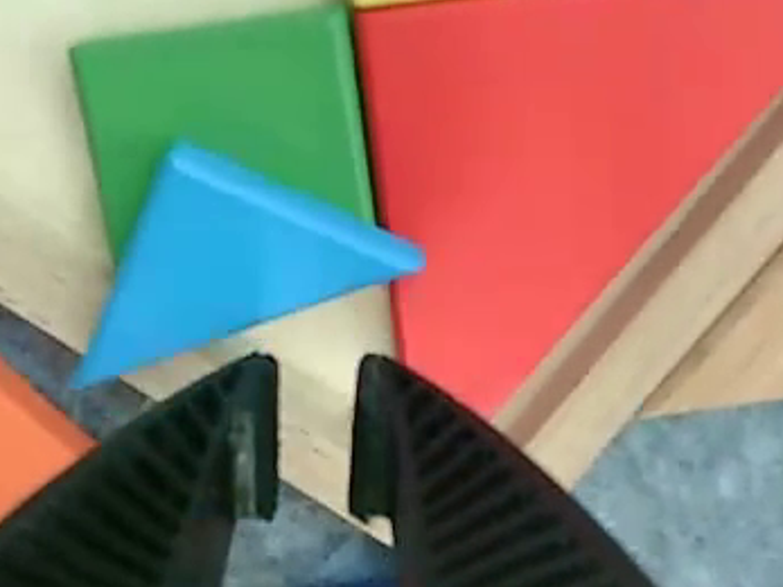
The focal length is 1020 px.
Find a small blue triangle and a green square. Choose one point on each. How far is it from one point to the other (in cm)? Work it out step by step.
Small blue triangle: pixel (235, 249), depth ≈ 12.6 cm
Green square: pixel (260, 91), depth ≈ 12.9 cm
Offset in the image plane ≈ 2.0 cm
Depth offset = 12.9 − 12.6 = 0.3 cm
Straight-line distance = √(offset in the image plane² + depth offset²) = √(2.0² + 0.3²) = 2.0 cm
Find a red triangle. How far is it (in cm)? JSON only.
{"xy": [547, 120], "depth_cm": 13.0}
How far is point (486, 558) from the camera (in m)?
0.09
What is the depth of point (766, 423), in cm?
15.2
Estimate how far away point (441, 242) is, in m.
0.14
